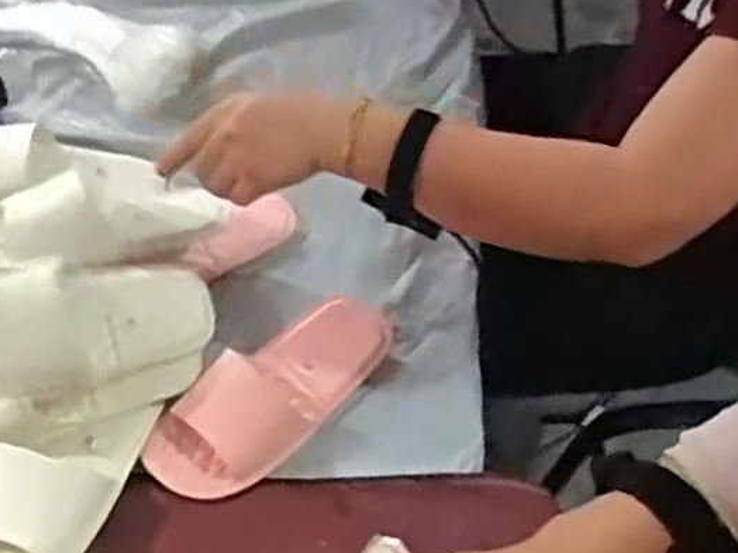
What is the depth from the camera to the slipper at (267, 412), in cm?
85.1
